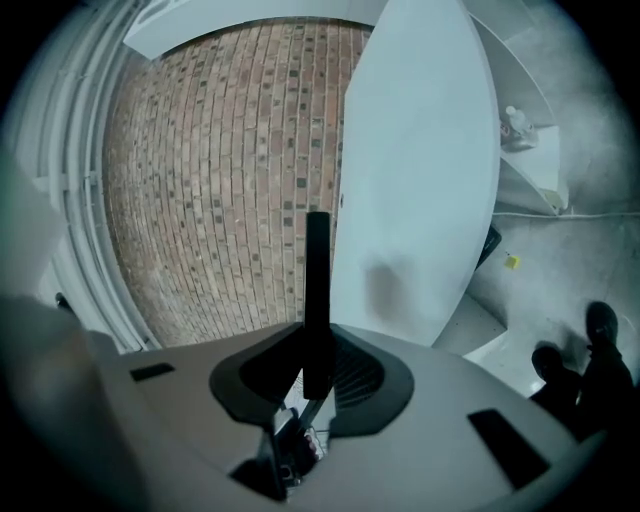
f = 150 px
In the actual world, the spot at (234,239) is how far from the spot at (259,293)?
34.2 cm

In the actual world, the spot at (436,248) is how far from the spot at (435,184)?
7.1 cm

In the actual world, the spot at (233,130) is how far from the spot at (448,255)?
86.5 cm

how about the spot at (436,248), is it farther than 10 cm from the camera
yes

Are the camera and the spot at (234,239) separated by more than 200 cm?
no

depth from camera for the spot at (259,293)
84.1 cm

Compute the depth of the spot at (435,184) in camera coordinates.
13.5 cm

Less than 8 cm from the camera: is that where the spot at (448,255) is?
no

